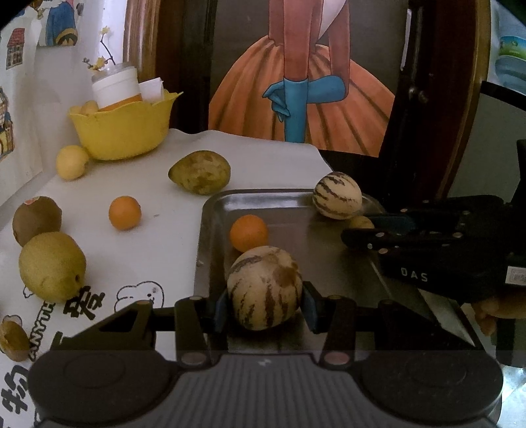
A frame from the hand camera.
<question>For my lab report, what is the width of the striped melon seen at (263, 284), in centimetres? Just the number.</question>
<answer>4.3</answer>
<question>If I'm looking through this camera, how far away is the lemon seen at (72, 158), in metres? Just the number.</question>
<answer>0.271</answer>
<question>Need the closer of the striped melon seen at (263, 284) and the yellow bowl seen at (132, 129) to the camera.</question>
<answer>striped melon</answer>
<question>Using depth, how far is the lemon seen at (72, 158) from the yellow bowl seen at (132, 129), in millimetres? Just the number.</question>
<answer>106</answer>
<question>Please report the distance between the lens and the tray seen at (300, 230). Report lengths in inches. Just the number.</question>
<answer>9.6</answer>
